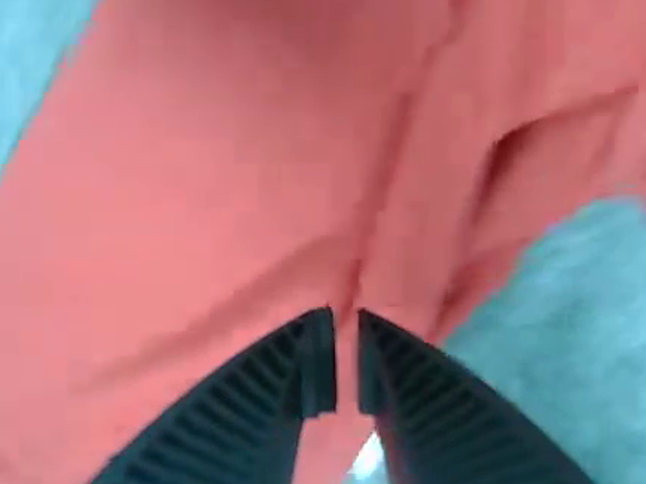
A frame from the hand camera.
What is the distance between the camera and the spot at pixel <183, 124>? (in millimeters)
~201mm
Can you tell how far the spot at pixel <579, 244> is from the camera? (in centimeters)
~19.6cm
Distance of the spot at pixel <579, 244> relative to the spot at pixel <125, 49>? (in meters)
~0.145m
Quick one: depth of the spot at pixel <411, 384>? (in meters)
~0.108m
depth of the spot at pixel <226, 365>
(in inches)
~4.4in
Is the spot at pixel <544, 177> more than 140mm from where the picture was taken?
Yes
